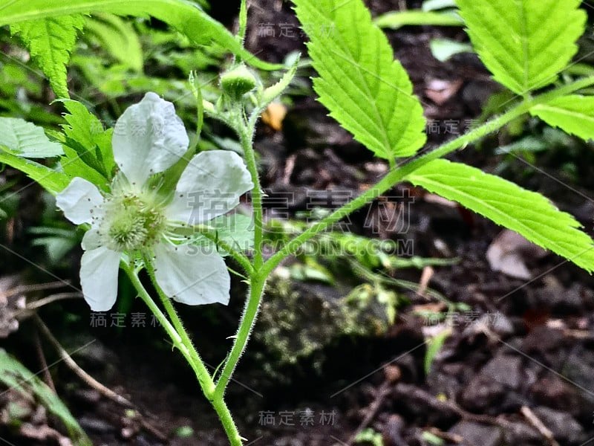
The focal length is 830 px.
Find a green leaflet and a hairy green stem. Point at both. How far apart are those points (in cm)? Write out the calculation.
Green leaflet: at (51, 45), depth ≈ 14.7 cm
Hairy green stem: at (256, 264), depth ≈ 15.2 cm
Gap across the image ≈ 5.3 cm
Depth gap = 15.2 − 14.7 = 0.5 cm
Straight-line distance = √(gap across the image² + depth gap²) = √(5.3² + 0.5²) = 5.3 cm
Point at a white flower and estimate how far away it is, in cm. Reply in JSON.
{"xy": [154, 212], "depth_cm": 15.0}
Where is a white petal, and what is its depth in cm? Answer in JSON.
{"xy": [148, 139], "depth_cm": 14.1}
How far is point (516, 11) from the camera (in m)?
0.156
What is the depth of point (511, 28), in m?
0.158
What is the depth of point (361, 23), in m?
0.156
